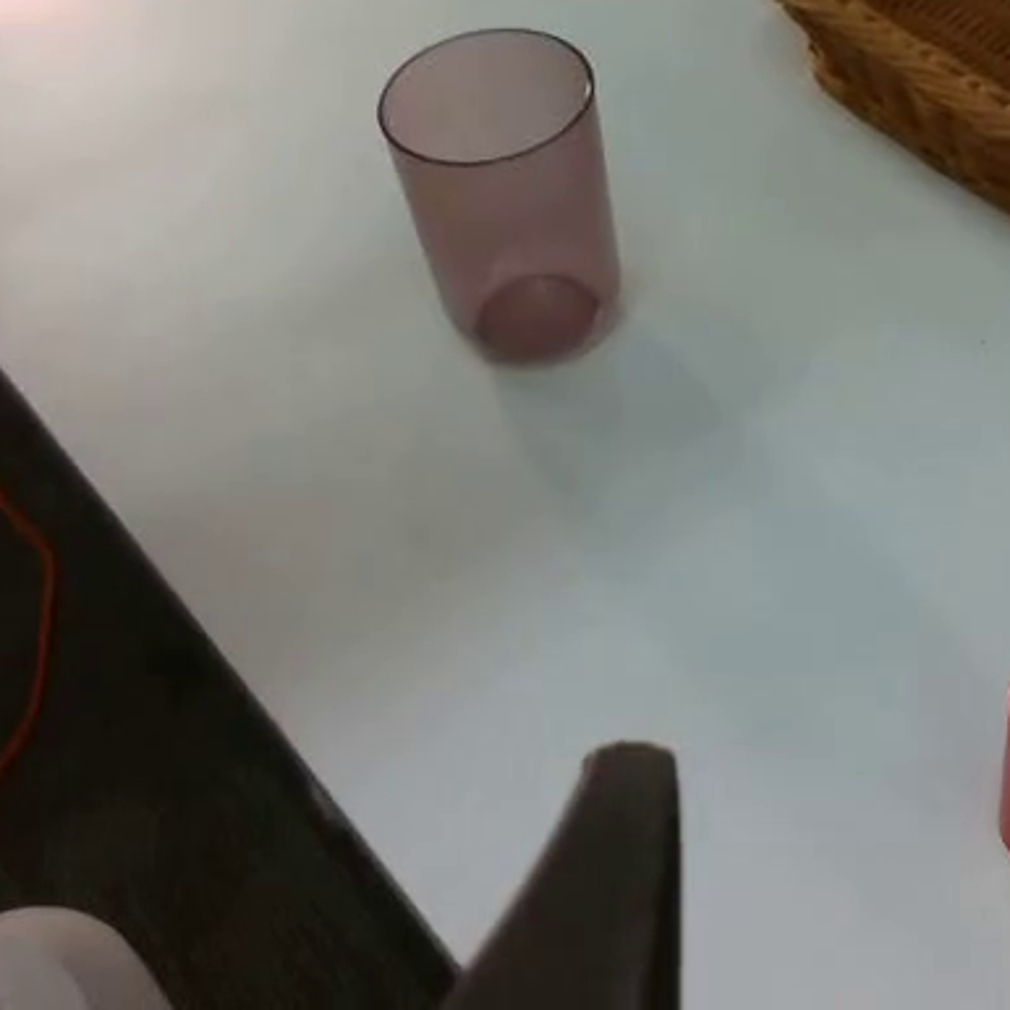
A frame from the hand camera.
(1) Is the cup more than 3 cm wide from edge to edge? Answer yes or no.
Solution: Yes
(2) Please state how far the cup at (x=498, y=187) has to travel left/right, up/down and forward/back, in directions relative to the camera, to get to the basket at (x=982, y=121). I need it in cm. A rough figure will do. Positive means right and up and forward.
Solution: (15, 3, 3)
